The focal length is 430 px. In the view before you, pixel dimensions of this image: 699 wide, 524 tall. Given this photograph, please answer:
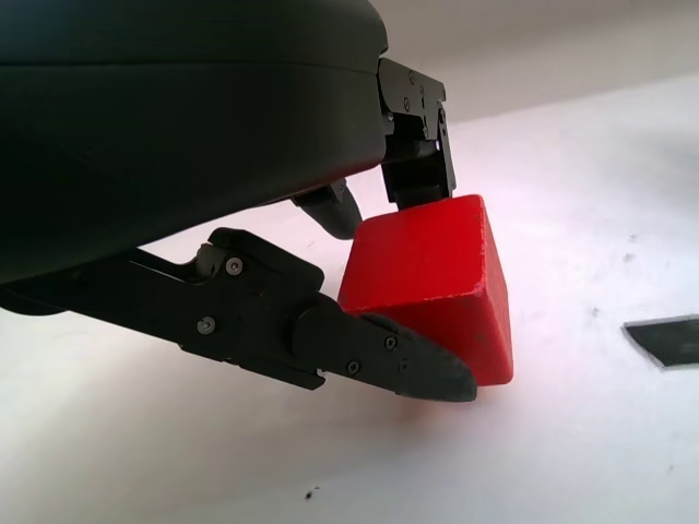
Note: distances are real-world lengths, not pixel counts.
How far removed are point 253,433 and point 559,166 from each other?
0.248 m

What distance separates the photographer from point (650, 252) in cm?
19.6

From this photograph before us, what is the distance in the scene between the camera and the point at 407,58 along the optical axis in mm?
457

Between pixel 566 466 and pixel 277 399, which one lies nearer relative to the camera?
pixel 566 466

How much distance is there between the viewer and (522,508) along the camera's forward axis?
0.121m

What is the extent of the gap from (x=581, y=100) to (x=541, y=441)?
12.19 inches

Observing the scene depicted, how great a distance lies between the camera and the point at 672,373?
0.465 feet

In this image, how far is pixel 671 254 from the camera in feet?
0.624

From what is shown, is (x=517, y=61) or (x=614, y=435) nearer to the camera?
(x=614, y=435)

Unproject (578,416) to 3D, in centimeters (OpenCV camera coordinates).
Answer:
(7.5, 5.2, 13.9)

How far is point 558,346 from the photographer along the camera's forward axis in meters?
0.167

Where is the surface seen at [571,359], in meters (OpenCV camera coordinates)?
(0.083, 0.038, 0.159)

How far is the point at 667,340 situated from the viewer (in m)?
0.153

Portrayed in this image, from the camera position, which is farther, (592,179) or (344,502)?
(592,179)

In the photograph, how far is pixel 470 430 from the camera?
5.76 inches

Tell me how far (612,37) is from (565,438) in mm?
414

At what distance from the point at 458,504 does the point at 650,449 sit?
0.058m
